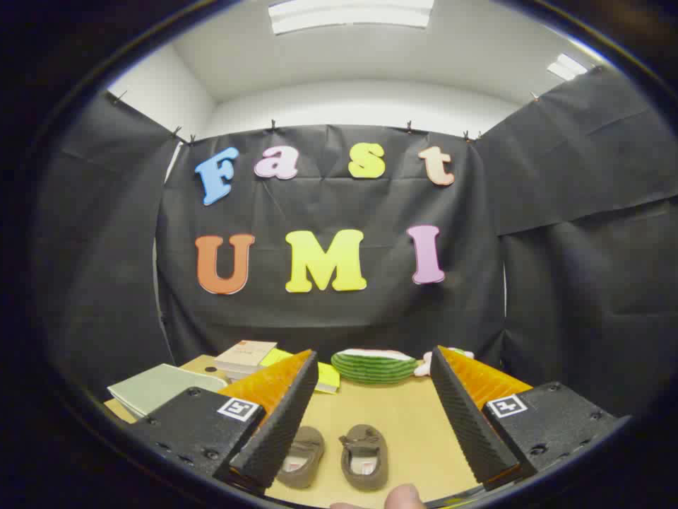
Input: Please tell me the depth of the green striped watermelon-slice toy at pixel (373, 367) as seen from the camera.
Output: roughly 65.1 cm
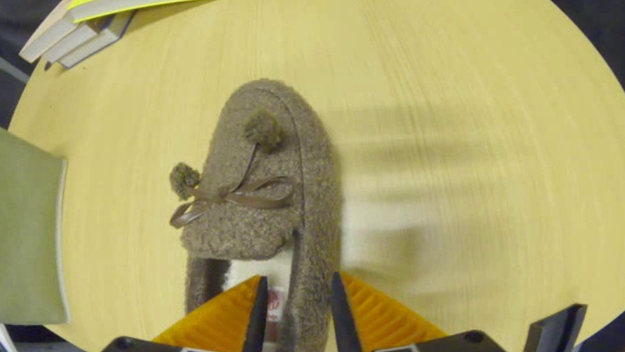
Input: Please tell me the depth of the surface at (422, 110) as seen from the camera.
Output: roughly 22.6 cm
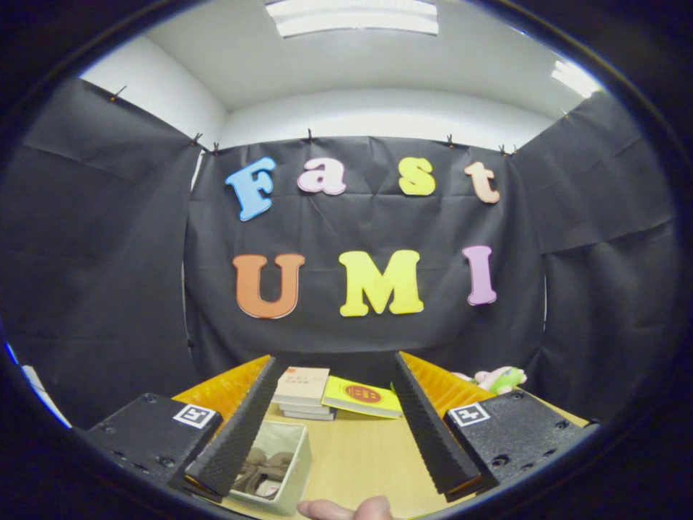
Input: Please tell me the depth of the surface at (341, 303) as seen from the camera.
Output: roughly 100.1 cm
